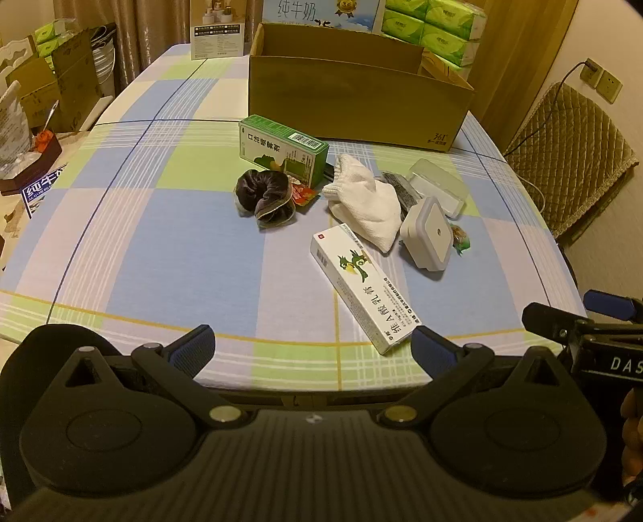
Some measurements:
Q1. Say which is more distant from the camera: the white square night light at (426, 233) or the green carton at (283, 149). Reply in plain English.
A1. Measured from the camera, the farther of the white square night light at (426, 233) and the green carton at (283, 149) is the green carton.

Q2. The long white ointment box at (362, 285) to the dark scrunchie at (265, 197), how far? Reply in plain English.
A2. Taking depth into account, the long white ointment box at (362, 285) and the dark scrunchie at (265, 197) are 0.127 metres apart.

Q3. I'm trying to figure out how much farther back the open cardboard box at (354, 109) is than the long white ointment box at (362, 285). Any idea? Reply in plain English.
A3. Taking the long white ointment box at (362, 285) as the reference, the open cardboard box at (354, 109) is farther away by 0.126 metres.

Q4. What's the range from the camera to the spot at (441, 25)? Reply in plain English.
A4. From the lens, the spot at (441, 25) is about 0.537 metres away.

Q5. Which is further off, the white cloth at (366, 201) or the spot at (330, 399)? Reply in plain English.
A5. When the white cloth at (366, 201) and the spot at (330, 399) are compared by camera distance, the farther is the white cloth at (366, 201).

